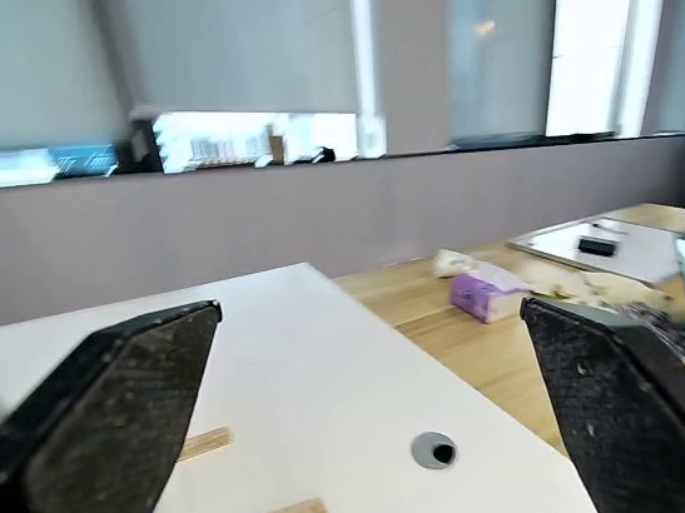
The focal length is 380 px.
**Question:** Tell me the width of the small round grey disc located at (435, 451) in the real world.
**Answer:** 0.055m

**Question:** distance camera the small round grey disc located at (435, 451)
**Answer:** 0.465m

